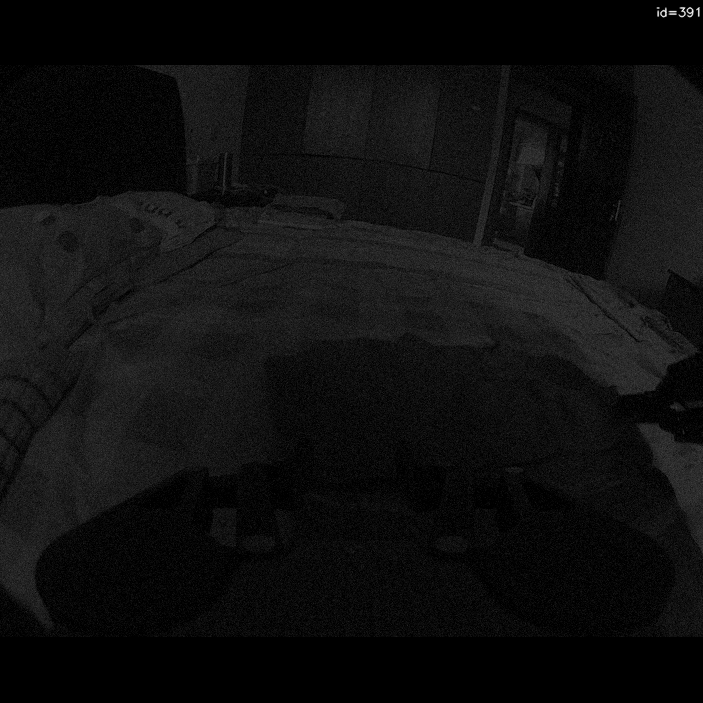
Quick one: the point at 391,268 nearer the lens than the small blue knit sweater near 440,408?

Nope.

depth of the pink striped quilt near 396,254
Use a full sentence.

The camera is separated from the pink striped quilt near 396,254 by 0.746 metres.

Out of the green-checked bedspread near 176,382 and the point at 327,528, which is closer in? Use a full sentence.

Of the green-checked bedspread near 176,382 and the point at 327,528, the shallower in depth is the point at 327,528.

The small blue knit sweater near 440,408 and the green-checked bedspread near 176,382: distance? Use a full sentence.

The straight-line distance between the small blue knit sweater near 440,408 and the green-checked bedspread near 176,382 is 0.212 metres.

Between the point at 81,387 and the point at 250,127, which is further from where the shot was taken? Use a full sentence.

In terms of distance to the camera, between the point at 250,127 and the point at 81,387 the larger belongs to the point at 250,127.

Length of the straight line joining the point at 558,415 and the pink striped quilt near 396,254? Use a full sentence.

A string stretched from the point at 558,415 to the pink striped quilt near 396,254 would measure 0.610 metres.

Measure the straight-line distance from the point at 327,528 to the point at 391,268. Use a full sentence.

The point at 327,528 and the point at 391,268 sit about 0.571 metres from each other.

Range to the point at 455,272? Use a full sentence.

The estimated depth of the point at 455,272 from the camera is 0.684 metres.

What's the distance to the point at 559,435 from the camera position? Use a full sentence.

The point at 559,435 lies at roughly 0.211 metres from the camera.

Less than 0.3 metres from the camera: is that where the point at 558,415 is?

Yep.

